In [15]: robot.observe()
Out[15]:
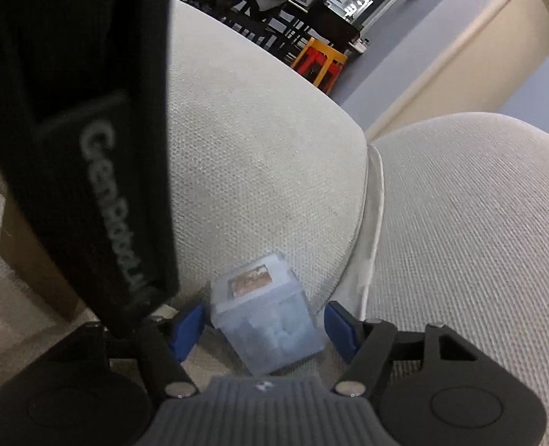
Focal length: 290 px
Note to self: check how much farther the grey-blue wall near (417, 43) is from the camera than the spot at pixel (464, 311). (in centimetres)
110.1
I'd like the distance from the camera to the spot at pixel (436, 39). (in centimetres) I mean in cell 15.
117.2
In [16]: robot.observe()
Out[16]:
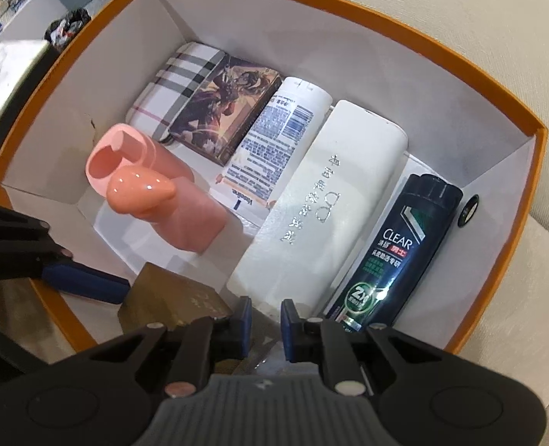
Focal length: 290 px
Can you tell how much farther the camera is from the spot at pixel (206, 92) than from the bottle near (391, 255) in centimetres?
4.9
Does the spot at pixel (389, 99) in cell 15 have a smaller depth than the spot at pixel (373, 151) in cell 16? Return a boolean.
false
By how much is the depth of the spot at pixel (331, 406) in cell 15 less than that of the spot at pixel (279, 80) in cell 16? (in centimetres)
16.3
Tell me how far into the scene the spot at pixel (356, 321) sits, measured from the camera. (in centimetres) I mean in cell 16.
16.3
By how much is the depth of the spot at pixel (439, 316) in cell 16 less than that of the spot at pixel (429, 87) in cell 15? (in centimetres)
122.8
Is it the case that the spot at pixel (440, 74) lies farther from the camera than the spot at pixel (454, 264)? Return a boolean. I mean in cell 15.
true
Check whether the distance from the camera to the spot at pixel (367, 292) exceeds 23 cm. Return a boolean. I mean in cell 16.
false
